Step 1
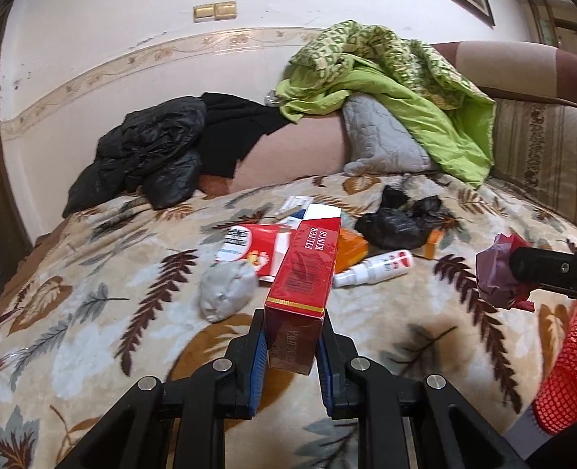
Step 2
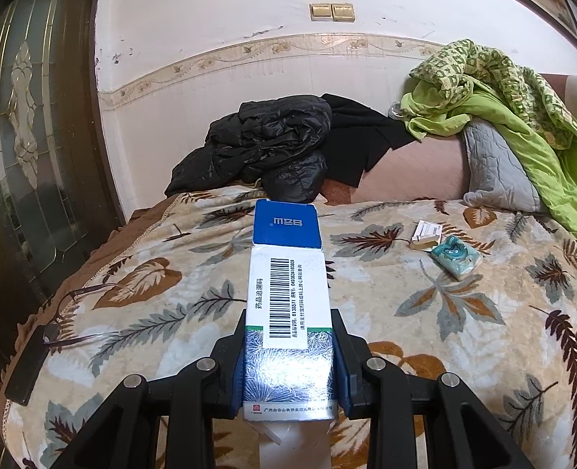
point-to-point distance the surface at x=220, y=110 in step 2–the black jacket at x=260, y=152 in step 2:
0.41 m
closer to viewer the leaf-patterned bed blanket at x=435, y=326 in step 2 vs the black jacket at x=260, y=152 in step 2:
the leaf-patterned bed blanket
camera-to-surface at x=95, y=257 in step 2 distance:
0.47 m
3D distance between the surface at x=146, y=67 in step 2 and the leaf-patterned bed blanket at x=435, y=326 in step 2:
1.28 m
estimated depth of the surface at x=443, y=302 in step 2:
0.27 m
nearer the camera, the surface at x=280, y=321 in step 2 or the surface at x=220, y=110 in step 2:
the surface at x=280, y=321 in step 2
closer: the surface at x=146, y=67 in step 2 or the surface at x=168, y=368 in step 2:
the surface at x=168, y=368 in step 2
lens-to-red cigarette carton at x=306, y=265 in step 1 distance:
0.11 m
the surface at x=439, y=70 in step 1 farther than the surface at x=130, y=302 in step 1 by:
0.30 m
